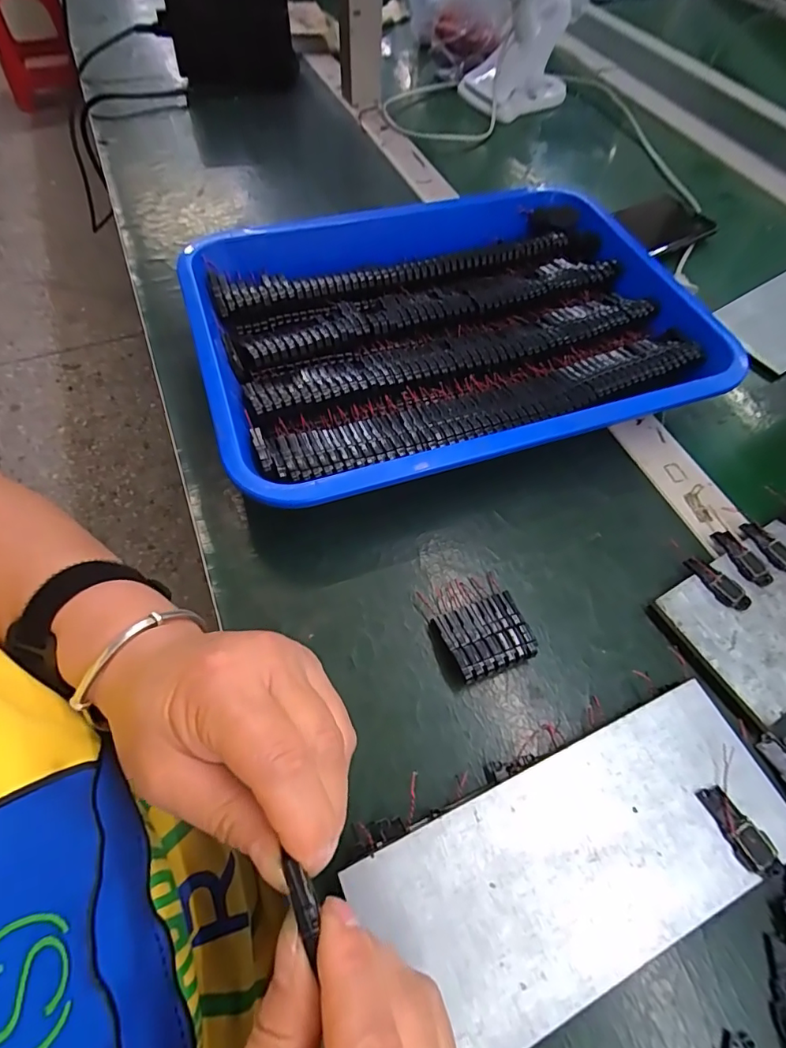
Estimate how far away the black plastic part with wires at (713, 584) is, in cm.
28.8
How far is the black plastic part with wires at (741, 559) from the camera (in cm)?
29.8
